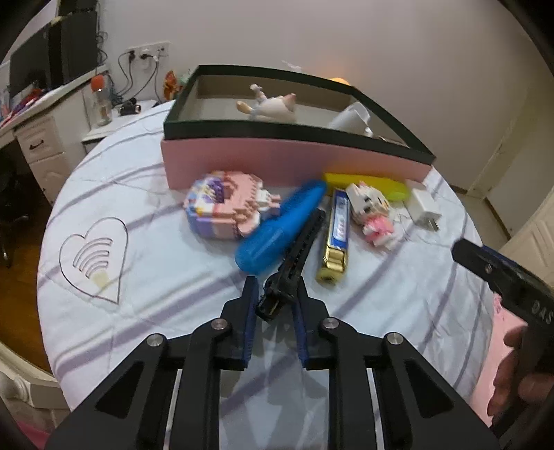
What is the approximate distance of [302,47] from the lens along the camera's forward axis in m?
0.806

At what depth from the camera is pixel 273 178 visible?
0.175 metres

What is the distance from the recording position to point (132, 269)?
0.110 m

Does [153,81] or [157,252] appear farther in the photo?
[153,81]

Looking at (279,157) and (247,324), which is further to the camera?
(279,157)

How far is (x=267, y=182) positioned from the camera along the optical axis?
0.176 meters

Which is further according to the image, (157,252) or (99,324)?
(157,252)

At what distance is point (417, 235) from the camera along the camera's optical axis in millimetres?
179

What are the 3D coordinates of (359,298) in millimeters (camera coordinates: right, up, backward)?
(58, -47, -129)

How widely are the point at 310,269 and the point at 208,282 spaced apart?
65 mm

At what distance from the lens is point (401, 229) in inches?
7.11

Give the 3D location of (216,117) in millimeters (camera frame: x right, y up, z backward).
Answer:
(-72, 142, -242)

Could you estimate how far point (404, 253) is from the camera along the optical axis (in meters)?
0.162

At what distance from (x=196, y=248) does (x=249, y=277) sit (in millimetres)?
42

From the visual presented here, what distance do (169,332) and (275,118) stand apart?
0.190m

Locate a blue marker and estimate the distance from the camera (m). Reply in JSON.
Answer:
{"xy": [280, 228], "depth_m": 0.130}

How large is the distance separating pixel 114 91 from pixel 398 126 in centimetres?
134.6

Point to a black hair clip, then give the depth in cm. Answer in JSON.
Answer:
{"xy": [298, 253], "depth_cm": 12.8}

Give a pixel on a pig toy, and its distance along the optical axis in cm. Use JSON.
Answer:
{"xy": [274, 106], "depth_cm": 17.8}

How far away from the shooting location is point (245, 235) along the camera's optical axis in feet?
0.414
